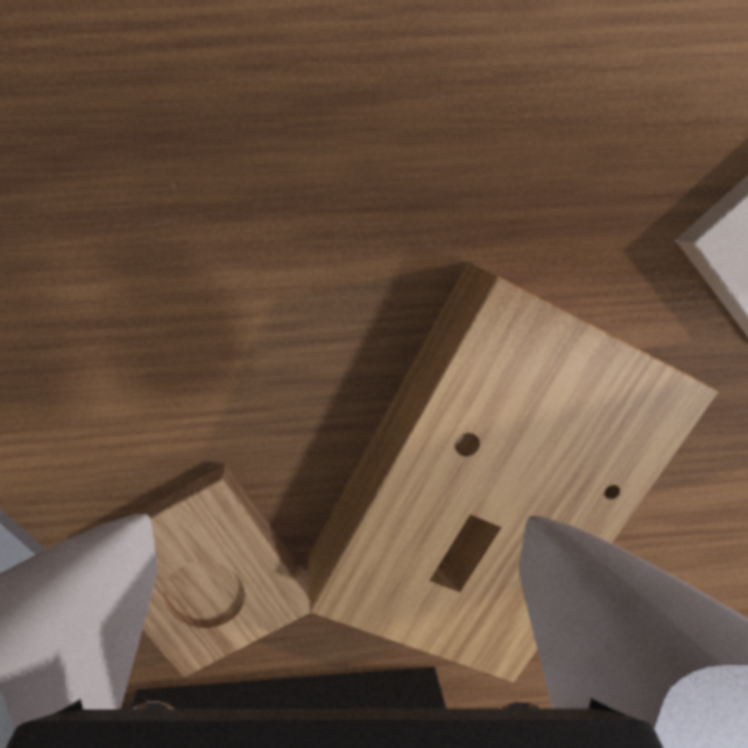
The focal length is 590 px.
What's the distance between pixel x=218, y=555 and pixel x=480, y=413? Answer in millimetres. approx. 101 millimeters
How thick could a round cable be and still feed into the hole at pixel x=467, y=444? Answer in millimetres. approx. 8 millimeters
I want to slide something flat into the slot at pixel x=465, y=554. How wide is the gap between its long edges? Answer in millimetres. approx. 12 millimeters
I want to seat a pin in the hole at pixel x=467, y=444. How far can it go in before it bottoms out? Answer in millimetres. approx. 6 millimeters
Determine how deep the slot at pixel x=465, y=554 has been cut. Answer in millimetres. approx. 16 millimeters
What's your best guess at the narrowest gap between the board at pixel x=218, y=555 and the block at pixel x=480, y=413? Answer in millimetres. approx. 5 millimeters
